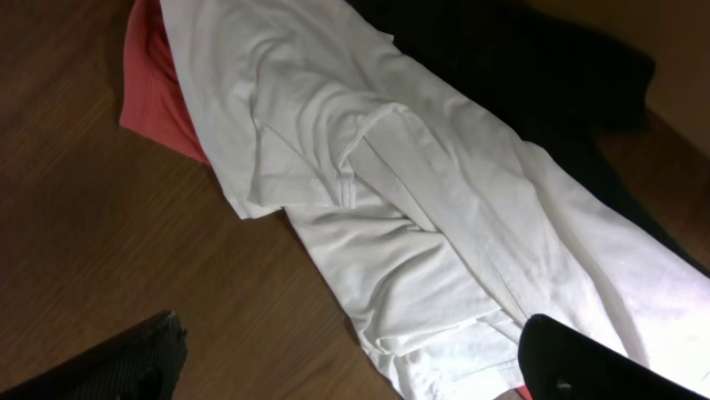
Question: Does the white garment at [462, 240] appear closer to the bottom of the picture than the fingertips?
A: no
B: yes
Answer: A

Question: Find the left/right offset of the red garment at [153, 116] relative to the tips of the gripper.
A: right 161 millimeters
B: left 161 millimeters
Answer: B

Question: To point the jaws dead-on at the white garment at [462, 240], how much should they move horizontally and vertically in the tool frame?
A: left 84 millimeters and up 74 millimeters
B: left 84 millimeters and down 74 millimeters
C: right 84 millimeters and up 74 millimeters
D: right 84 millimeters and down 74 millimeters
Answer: D

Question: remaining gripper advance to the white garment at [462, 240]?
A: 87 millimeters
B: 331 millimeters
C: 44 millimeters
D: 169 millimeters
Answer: D

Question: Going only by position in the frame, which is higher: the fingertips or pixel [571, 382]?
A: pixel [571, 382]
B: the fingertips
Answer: B

